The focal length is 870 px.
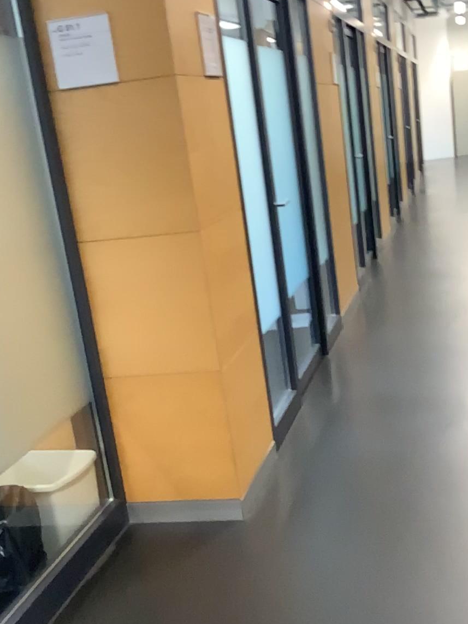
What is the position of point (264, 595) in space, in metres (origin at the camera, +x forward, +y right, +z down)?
(2.65, 0.09, 0.88)

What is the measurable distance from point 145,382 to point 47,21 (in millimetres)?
1245

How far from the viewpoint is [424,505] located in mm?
3098

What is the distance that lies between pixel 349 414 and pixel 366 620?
68.9 inches

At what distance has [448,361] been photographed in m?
4.71

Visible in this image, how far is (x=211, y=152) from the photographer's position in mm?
3086

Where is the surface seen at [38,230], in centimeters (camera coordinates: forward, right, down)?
(312, -68, -28)

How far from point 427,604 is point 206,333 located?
3.90ft

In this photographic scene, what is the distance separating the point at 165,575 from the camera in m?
2.87

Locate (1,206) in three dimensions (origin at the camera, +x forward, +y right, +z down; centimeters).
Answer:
(304, -78, -36)

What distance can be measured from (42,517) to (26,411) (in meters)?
0.46

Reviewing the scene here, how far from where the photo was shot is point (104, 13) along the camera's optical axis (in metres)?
2.88

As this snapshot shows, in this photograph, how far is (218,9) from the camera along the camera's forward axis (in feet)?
11.8

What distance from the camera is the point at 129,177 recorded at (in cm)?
298

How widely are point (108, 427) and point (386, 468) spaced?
44.4 inches

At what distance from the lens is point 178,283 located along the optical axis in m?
3.01

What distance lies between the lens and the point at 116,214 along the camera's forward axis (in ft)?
9.89
